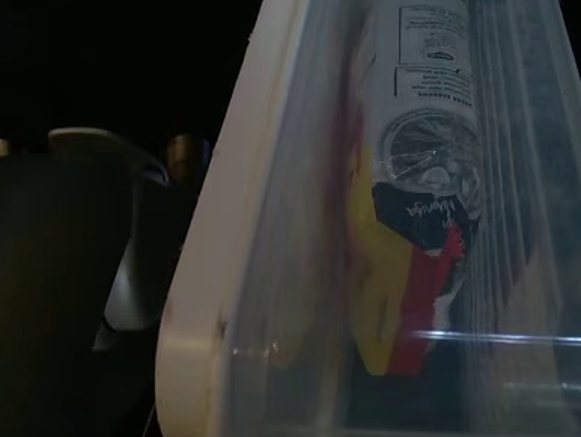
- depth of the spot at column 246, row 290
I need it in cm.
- 6.6cm
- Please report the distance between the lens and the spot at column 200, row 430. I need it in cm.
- 6.1cm
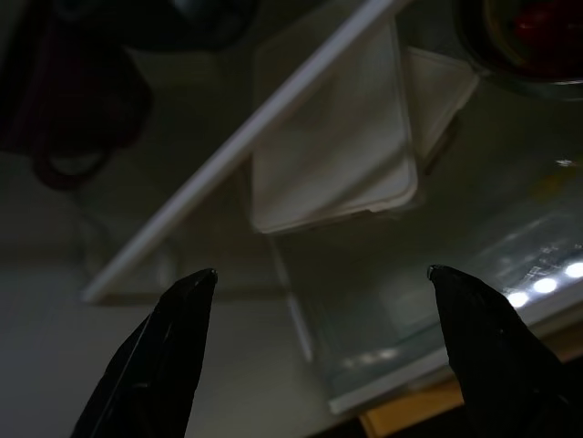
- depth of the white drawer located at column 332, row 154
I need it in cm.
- 34.1cm
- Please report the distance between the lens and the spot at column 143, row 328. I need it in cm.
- 8.0cm
